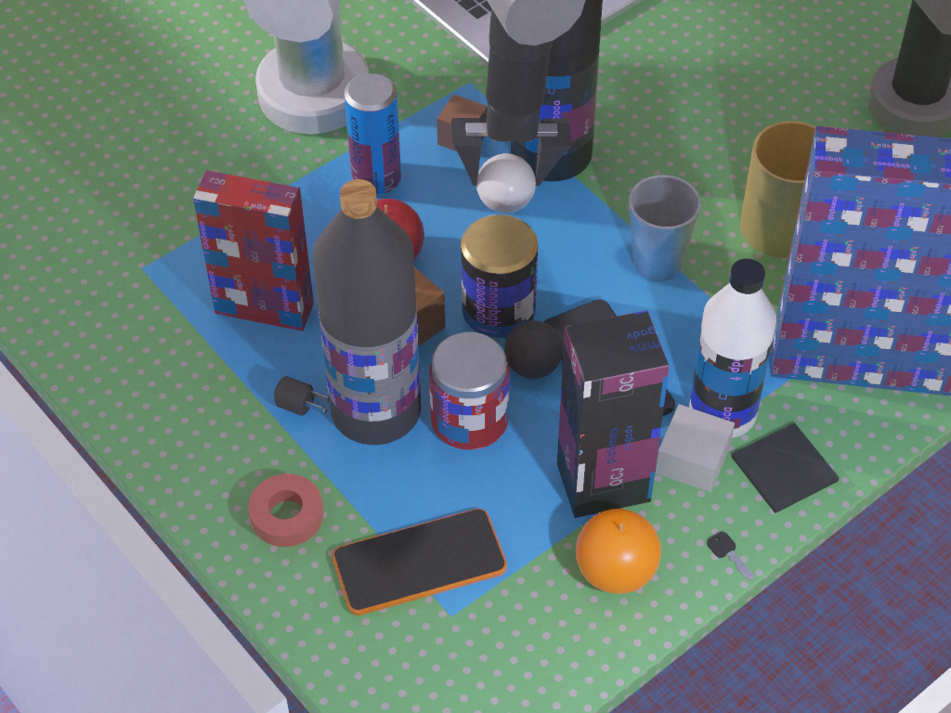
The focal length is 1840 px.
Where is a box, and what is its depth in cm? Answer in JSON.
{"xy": [610, 412], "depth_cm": 157.8}
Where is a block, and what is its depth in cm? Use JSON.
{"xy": [695, 447], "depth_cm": 170.5}
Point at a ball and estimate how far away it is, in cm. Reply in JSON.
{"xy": [533, 349], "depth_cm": 175.9}
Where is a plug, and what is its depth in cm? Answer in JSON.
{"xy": [296, 396], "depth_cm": 175.4}
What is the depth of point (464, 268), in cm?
177.2
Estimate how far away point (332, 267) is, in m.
1.568
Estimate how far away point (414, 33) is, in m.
2.094
